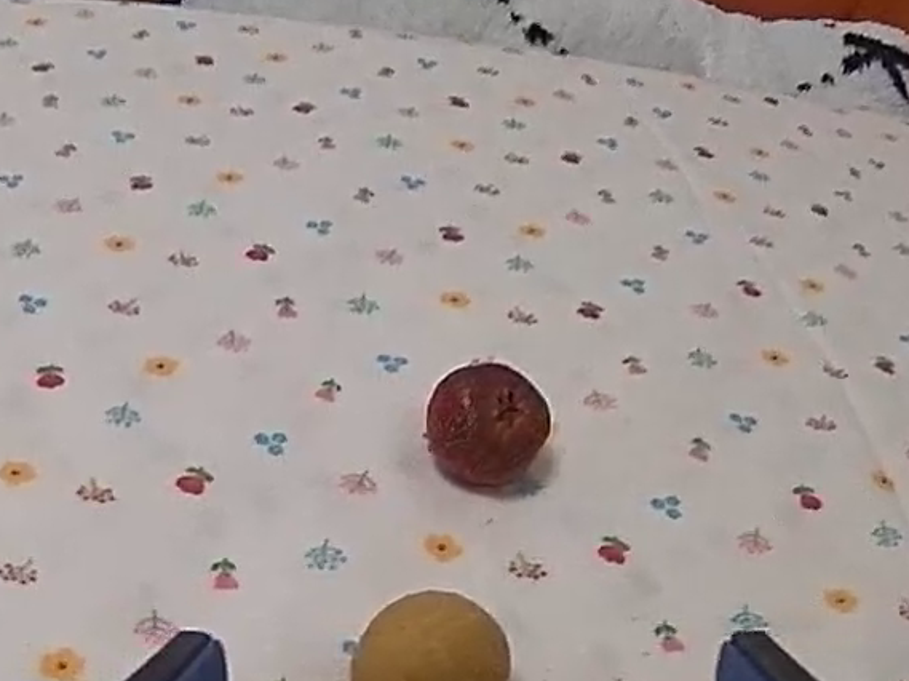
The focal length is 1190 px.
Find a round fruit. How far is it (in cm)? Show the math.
Pixel: (432, 657)
Endpoints: (350, 672), (508, 672)
Apparent size = 508 - 350 = 158 px
Actual size ≈ 2.7 cm
Distance from the camera = focal length × actual size / apparent size = 1190 × 2.7 / 158 = 20.3 cm
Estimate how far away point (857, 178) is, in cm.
43.0
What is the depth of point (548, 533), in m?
0.252
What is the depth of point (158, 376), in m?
0.264
